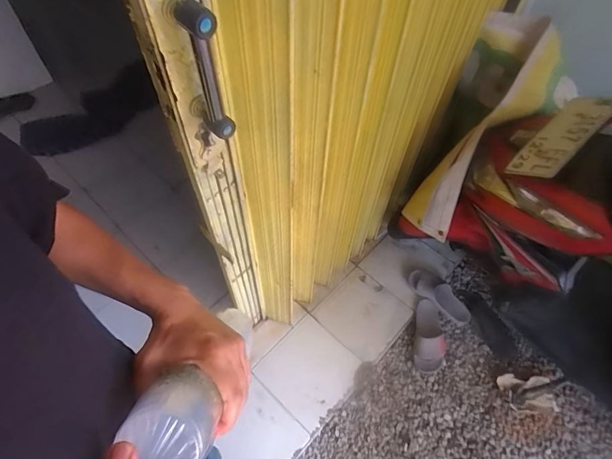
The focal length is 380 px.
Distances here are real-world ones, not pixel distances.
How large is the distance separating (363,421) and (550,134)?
974 millimetres

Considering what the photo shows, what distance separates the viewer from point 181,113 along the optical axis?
21.81 inches

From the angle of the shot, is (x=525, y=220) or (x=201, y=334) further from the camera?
(x=525, y=220)

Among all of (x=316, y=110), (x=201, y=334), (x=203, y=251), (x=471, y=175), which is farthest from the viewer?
(x=203, y=251)

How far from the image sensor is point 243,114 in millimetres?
625

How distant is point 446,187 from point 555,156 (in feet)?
0.895

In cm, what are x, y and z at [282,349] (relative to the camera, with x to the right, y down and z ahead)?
(-8.0, 41.5, 132.0)

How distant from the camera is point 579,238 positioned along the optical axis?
28.94 inches

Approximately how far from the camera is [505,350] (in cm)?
134.2

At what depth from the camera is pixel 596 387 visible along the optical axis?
1095 mm

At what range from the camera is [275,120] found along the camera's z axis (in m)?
0.624

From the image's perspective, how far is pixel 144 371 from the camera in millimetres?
366

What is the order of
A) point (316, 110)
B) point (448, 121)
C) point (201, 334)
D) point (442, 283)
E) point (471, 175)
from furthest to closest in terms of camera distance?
point (442, 283) > point (448, 121) > point (471, 175) > point (316, 110) > point (201, 334)

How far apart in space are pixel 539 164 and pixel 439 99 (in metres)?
0.388

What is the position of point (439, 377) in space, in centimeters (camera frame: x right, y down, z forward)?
(45.5, 50.3, 130.3)

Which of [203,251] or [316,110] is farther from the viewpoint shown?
[203,251]

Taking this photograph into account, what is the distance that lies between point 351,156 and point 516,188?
1.264 ft

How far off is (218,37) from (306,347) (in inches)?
41.83

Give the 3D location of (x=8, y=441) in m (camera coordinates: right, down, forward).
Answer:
(-0.150, 0.107, 0.193)

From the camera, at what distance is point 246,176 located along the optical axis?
76.5 centimetres

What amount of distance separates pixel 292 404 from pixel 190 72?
3.491 feet

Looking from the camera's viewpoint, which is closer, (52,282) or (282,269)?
(52,282)

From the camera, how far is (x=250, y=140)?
26.50 inches
